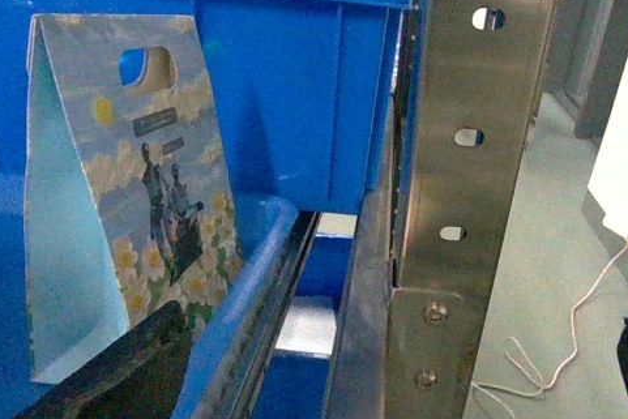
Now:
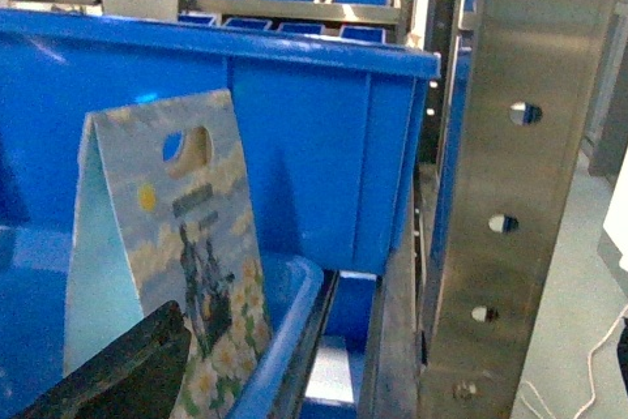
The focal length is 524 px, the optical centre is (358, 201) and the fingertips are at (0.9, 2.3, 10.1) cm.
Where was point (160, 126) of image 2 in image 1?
[116, 40]
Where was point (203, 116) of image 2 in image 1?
[163, 37]
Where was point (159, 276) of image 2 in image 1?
[120, 191]
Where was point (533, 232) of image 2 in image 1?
[499, 146]
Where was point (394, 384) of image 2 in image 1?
[365, 312]
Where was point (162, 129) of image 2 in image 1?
[118, 44]
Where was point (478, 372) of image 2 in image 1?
[449, 293]
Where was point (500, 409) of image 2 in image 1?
[471, 330]
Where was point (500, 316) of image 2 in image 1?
[468, 236]
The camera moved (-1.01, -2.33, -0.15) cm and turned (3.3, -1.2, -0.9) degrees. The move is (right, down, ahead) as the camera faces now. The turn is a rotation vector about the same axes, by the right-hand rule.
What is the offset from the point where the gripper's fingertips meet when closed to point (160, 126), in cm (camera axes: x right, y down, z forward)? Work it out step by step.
Match in image 1: (116, 40)
Lens distortion: small
Corrected for the turn = (116, 40) rotated by (-3.3, 1.2, 0.9) degrees = (135, 70)
Shift in y = 70 - 126 = -56 px
Pixels from centre = 70 - 201 = -131 px
Depth = (focal length * move down - pixels from centre * move ahead) / shift = (524 * (-2.33) - (-131) * (-0.15)) / (-56) = (-1220.92 - 19.65) / (-56) = -1240.57 / (-56) = 22.2 cm
Right of the camera = (x - centre x) * depth / focal length = (160 - 358) * 22.2 / 524 = -8.4 cm
Down from the camera = (y - centre y) * depth / focal length = (126 - 201) * 22.2 / 524 = -3.2 cm
From the fingertips = (right, down, depth) - fingertips = (-8.4, -3.2, 22.2) - (0.9, 2.3, 10.1) = (-9.3, -5.5, 12.1) cm
Between the fingers? no
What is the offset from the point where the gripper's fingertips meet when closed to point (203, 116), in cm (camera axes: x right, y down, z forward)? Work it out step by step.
Match in image 1: (163, 37)
Lens distortion: small
Corrected for the turn = (163, 37) rotated by (-3.3, 1.2, 0.9) degrees = (181, 68)
Shift in y = 68 - 116 = -48 px
Pixels from centre = 68 - 201 = -133 px
Depth = (focal length * move down - pixels from centre * move ahead) / shift = (524 * (-2.33) - (-133) * (-0.15)) / (-48) = (-1220.92 - 19.95) / (-48) = -1240.87 / (-48) = 25.9 cm
Right of the camera = (x - centre x) * depth / focal length = (203 - 358) * 25.9 / 524 = -7.7 cm
Down from the camera = (y - centre y) * depth / focal length = (116 - 201) * 25.9 / 524 = -4.2 cm
From the fingertips = (right, down, depth) - fingertips = (-7.7, -4.2, 25.9) - (0.9, 2.3, 10.1) = (-8.6, -6.5, 15.8) cm
Between the fingers? no
